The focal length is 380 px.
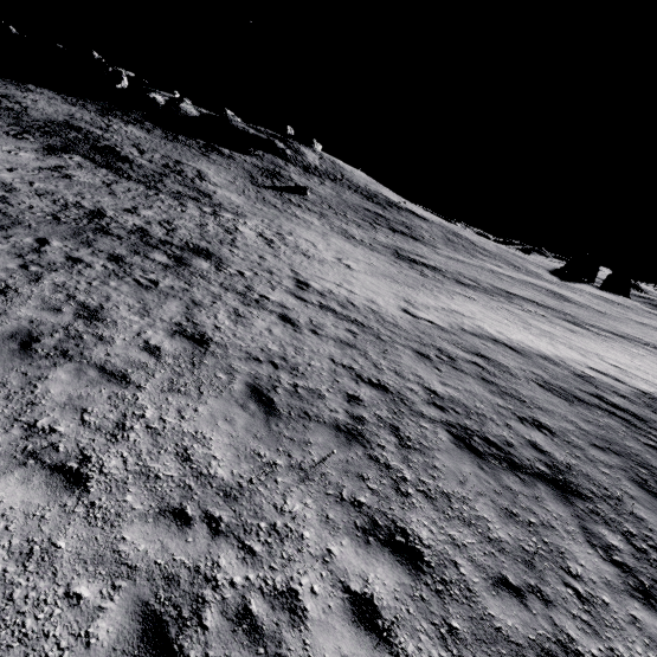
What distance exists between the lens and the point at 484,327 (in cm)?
1711

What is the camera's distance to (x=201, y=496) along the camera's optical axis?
185 inches

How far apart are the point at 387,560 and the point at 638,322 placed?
49.1 metres

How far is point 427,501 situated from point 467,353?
7.85m

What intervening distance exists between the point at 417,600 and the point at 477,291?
2588 cm

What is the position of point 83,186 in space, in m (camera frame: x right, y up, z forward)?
(-13.49, 7.85, 21.70)

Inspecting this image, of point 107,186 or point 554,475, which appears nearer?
point 554,475

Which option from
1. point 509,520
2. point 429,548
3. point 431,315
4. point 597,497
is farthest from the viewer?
point 431,315

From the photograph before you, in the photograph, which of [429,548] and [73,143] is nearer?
[429,548]

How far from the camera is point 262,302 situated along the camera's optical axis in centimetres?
1197

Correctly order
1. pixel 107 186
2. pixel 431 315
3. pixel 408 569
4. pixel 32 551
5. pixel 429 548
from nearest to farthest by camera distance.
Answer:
pixel 32 551, pixel 408 569, pixel 429 548, pixel 431 315, pixel 107 186

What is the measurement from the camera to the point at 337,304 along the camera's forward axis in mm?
13980

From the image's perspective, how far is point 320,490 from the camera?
17.4 ft

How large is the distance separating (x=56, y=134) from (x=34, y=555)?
1564 inches

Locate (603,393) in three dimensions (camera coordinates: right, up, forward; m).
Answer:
(9.35, -2.21, 12.41)

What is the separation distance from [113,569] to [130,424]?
218 centimetres

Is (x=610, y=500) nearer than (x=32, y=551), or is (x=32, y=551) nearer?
(x=32, y=551)

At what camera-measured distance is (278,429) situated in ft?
20.7

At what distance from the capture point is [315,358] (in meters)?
9.08

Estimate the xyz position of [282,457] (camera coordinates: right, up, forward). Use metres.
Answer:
(-0.68, -1.94, 5.73)

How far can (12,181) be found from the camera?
1857 cm

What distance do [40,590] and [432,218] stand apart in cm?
7560

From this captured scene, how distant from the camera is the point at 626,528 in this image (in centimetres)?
629
